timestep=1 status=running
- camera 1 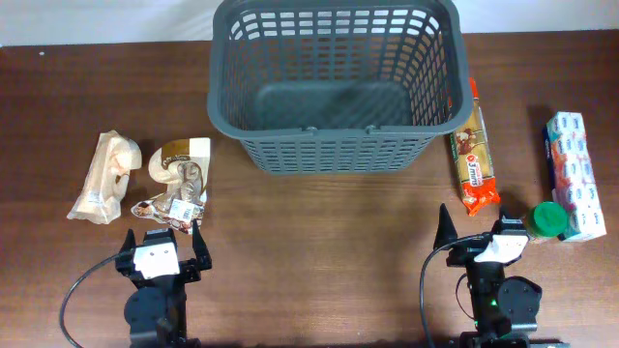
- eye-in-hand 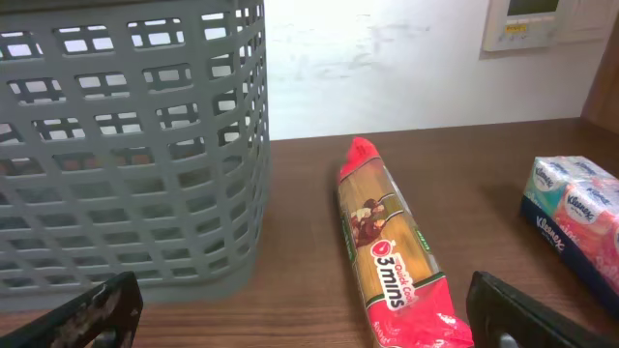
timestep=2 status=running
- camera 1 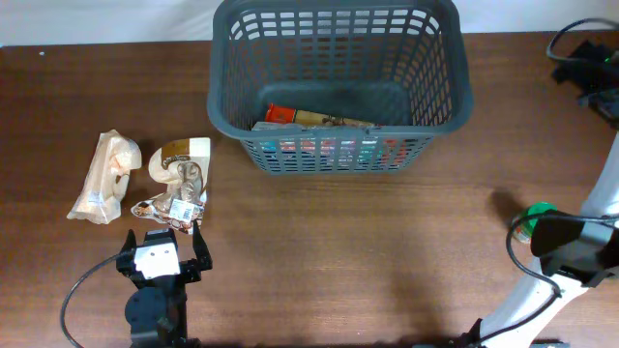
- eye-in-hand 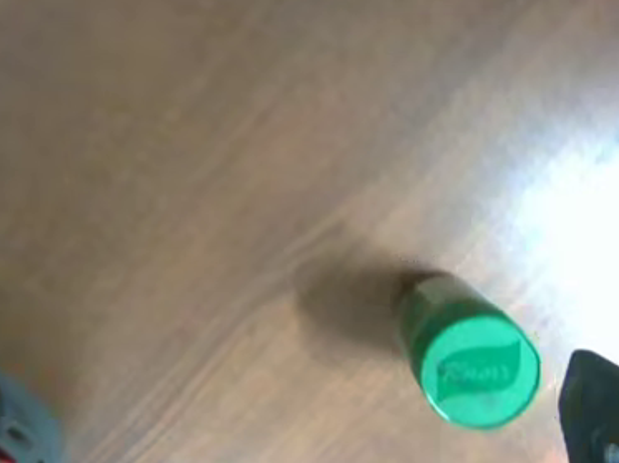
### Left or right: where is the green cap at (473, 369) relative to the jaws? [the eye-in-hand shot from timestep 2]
Right.

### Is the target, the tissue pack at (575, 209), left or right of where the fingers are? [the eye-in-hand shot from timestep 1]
Right.

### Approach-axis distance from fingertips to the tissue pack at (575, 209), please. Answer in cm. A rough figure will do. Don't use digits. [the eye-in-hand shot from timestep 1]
Eighteen centimetres.

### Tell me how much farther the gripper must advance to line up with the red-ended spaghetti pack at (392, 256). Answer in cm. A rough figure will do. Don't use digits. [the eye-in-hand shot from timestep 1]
Fifteen centimetres.

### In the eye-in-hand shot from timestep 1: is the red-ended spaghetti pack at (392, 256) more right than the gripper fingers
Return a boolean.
True

